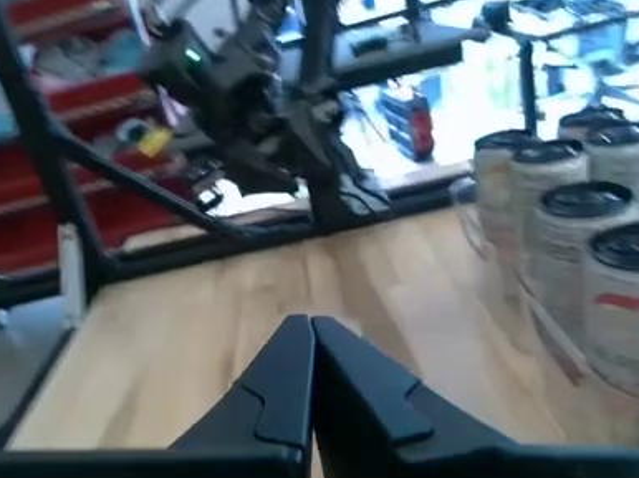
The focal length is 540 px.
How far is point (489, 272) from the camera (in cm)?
51.7
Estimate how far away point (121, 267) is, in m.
0.785
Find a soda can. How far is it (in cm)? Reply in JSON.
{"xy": [624, 146], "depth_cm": 38.9}
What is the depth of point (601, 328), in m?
0.286
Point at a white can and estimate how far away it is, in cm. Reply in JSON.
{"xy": [580, 123], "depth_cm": 44.3}
